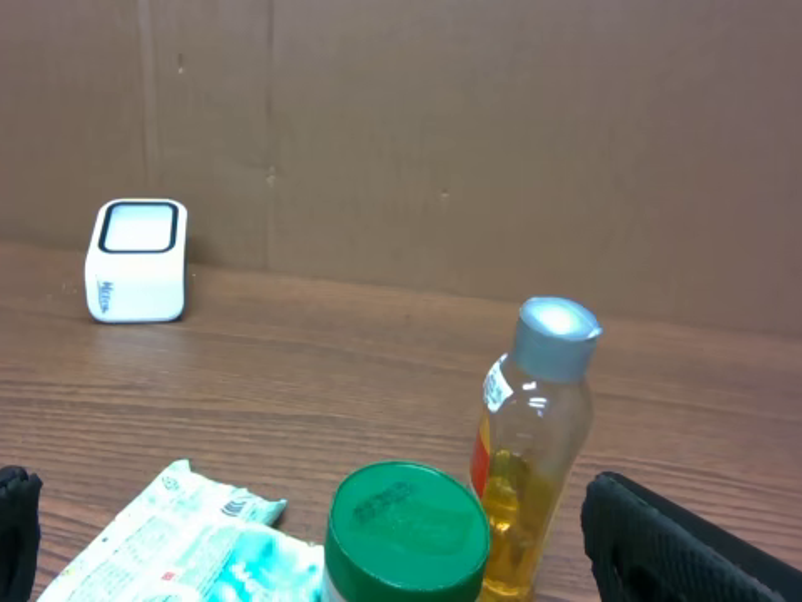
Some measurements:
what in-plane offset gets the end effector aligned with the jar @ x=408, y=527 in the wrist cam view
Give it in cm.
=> Needs 3.2 cm right and 9.6 cm down to point at the jar @ x=408, y=527.
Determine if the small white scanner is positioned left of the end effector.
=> yes
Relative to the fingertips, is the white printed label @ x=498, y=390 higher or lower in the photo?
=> In the photo, the white printed label @ x=498, y=390 appears higher than the fingertips.
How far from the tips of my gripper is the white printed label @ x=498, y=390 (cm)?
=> approx 15.3 cm
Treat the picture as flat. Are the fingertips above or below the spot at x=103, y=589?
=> The fingertips appear above the spot at x=103, y=589 in the picture.
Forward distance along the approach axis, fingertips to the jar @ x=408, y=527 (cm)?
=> Still 8.2 cm.
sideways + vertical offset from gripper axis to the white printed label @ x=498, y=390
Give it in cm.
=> To line the gripper up with the white printed label @ x=498, y=390 in its own frame, it should move 7.3 cm right and 5.9 cm down.
